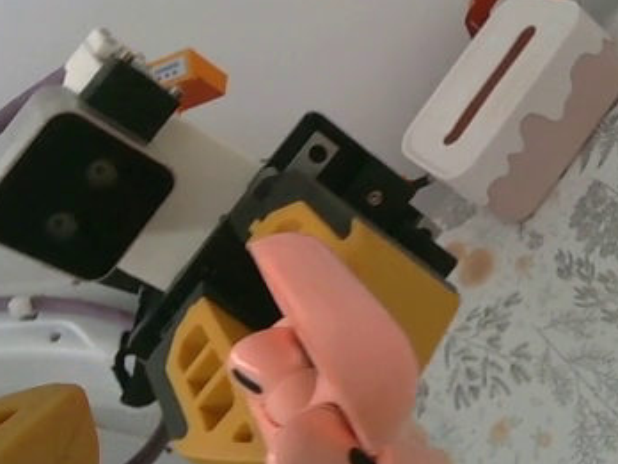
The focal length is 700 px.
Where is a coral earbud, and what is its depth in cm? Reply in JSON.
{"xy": [315, 459], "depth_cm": 11.5}
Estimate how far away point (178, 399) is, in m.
0.18
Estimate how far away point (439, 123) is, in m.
0.66
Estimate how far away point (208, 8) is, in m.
0.66
